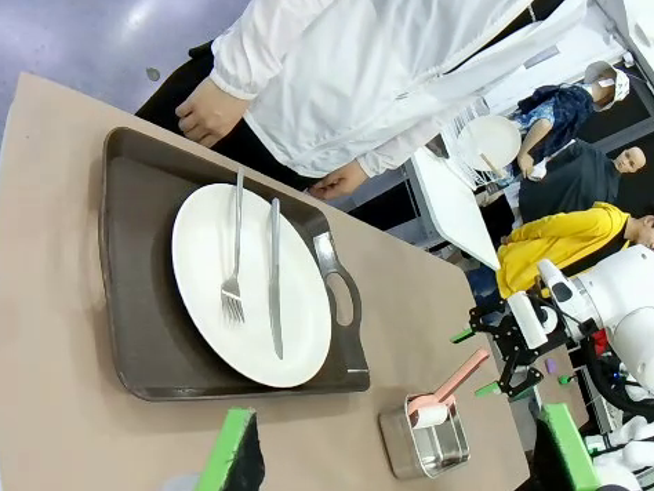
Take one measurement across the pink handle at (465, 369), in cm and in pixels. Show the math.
Real span ≈ 10.7 cm
Edge pixels: (437, 399), (485, 350)
Span in pixels = √((485 - 437)² + (399 - 350)²) = 69 px
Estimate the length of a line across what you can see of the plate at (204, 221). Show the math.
Real span ≈ 25.1 cm
Edge pixels: (202, 188), (300, 384)
Span in pixels = √((300 - 202)² + (384 - 188)²) = 219 px
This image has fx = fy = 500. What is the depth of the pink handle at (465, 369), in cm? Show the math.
Distance from the camera = focal length · real span / span in pixels = 500 · 10.7 / 69 = 77.5 cm
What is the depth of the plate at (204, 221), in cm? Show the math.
Distance from the camera = focal length · real span / span in pixels = 500 · 25.1 / 219 = 57.3 cm
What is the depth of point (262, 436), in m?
0.504
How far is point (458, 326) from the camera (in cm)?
114.9
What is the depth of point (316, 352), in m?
0.613
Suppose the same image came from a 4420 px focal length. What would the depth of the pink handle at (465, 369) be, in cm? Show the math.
Distance from the camera = focal length · real span / span in pixels = 4420 · 10.7 / 69 = 685.4 cm
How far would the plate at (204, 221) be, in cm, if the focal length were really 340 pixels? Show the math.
Distance from the camera = focal length · real span / span in pixels = 340 · 25.1 / 219 = 39.0 cm
